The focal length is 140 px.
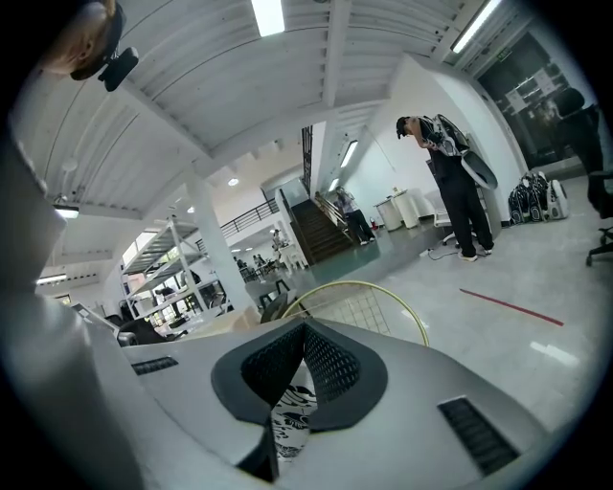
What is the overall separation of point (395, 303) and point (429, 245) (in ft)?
4.260

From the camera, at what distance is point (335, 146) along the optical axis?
10.713ft

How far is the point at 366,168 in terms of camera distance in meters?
3.641

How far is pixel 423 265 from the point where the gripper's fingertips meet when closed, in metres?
2.104

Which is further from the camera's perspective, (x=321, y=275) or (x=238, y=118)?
(x=321, y=275)

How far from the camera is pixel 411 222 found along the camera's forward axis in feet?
8.060

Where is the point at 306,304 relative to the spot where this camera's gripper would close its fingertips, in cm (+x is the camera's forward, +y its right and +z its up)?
(183.1, 0.3, -78.8)

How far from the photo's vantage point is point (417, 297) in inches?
44.90

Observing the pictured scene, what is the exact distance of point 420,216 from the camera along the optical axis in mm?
2564

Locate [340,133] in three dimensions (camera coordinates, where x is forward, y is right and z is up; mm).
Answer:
(2763, 776, 2532)

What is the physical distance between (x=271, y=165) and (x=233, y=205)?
2.917 meters

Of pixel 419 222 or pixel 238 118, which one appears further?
pixel 419 222

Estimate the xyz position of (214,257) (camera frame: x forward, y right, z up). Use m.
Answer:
(1.783, -1.262, -0.179)

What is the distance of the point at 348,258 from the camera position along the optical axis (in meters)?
2.654

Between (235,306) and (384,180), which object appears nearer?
(235,306)

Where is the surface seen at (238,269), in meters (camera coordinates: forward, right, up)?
(1.917, -0.964, -0.347)

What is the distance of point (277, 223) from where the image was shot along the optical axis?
7.155 m

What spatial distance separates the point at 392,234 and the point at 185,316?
378.4 centimetres

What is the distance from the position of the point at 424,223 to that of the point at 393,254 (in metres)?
1.130

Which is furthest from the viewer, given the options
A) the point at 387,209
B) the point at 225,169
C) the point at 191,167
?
the point at 225,169

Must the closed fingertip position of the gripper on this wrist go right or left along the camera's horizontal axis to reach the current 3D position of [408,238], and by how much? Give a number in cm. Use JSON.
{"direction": "right", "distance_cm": 163.0}

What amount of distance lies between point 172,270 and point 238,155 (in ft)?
6.411

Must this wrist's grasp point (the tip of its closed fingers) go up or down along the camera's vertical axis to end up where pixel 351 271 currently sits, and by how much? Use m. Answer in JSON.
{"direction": "down", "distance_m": 0.316}

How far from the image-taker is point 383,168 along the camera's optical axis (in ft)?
9.771

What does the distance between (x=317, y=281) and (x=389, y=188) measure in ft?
9.447

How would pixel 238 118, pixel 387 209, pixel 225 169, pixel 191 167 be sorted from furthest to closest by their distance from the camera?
1. pixel 225 169
2. pixel 387 209
3. pixel 191 167
4. pixel 238 118

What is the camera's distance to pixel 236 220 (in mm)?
7031
